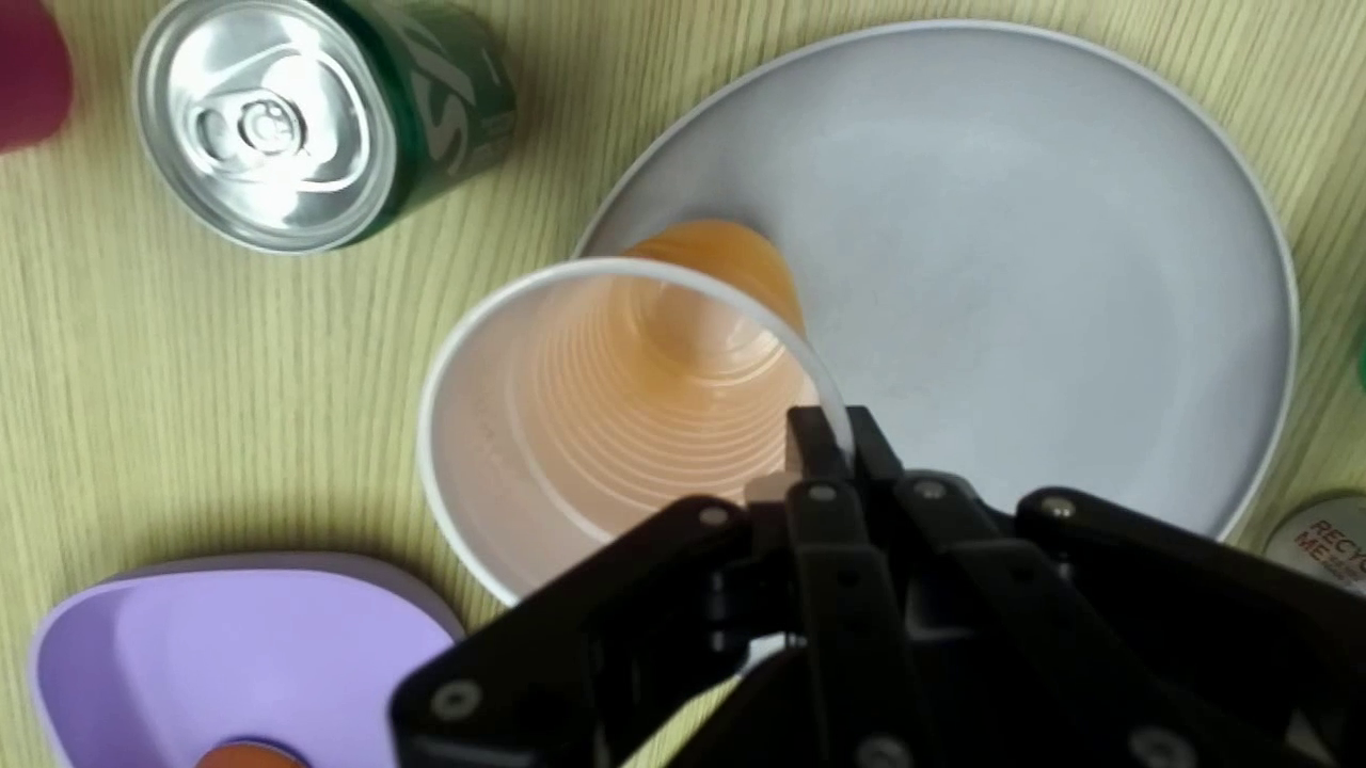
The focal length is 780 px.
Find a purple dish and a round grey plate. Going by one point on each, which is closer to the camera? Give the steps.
Purple dish: at (210, 652), depth ≈ 34.8 cm
Round grey plate: at (1003, 198), depth ≈ 26.5 cm
Depths: 26.5 < 34.8
Answer: round grey plate
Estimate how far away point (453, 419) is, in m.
0.17
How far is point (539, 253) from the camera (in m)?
0.28
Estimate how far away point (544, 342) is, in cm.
20.0
